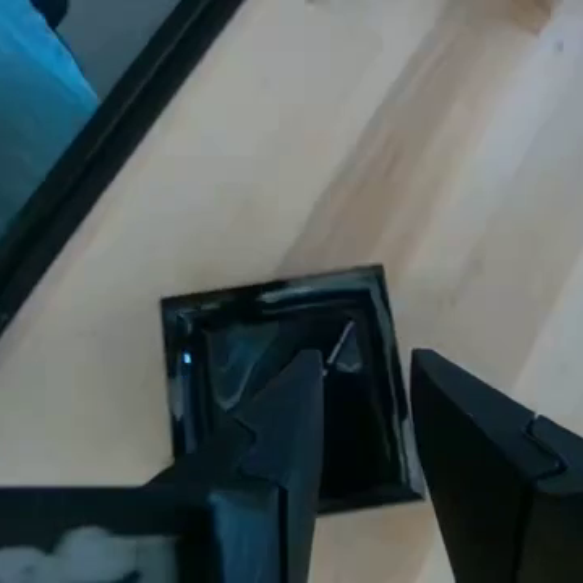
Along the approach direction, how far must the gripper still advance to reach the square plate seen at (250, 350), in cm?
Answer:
2.8
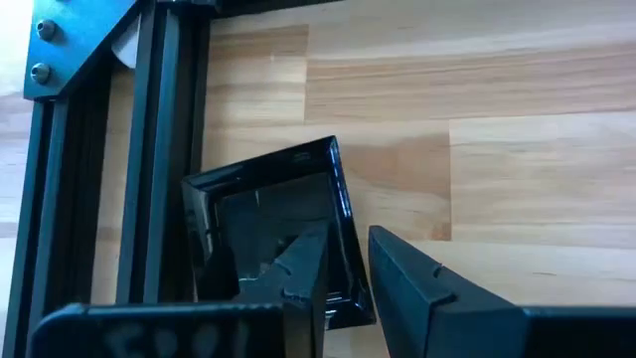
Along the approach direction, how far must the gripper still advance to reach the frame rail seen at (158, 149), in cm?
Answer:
2.3
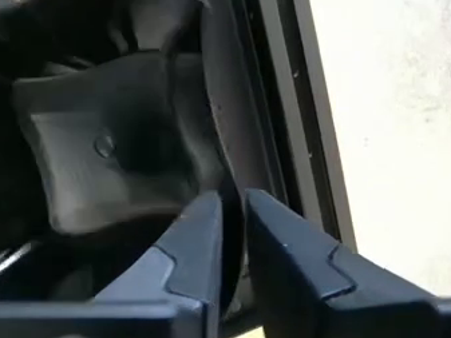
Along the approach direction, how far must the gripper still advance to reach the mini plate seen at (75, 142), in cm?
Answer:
4.8
